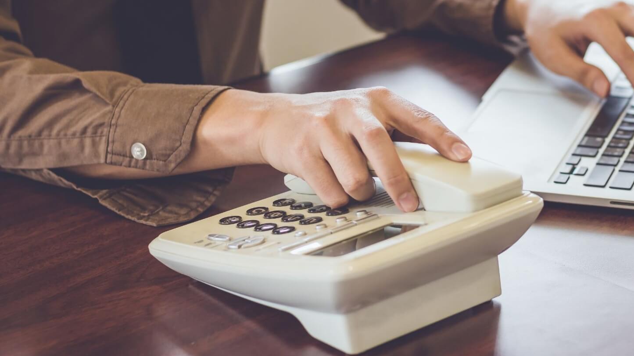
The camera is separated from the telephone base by 76.1 cm.
